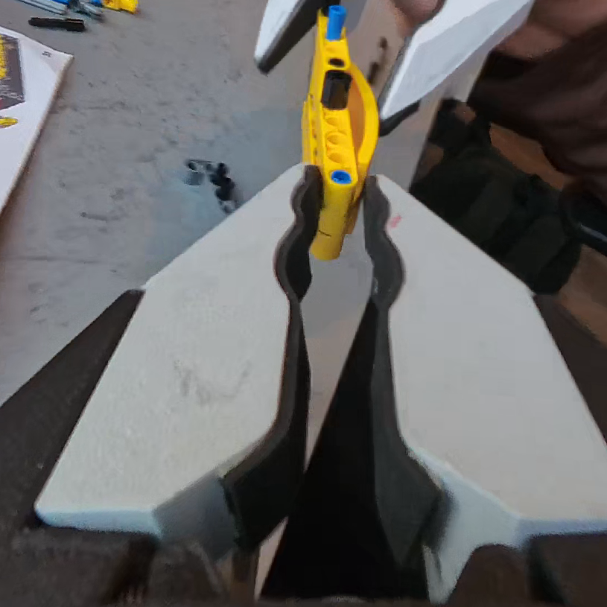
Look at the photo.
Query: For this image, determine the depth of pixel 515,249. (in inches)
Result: Roughly 37.0 in from the viewpoint.
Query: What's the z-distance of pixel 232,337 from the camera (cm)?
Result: The camera is 8.8 cm from pixel 232,337.
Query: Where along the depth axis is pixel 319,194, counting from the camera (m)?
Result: 0.132 m.
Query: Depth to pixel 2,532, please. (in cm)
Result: The camera is 6.8 cm from pixel 2,532.
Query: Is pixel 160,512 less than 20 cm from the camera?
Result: yes
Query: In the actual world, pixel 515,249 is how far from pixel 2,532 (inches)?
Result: Best guess: 37.7 in.
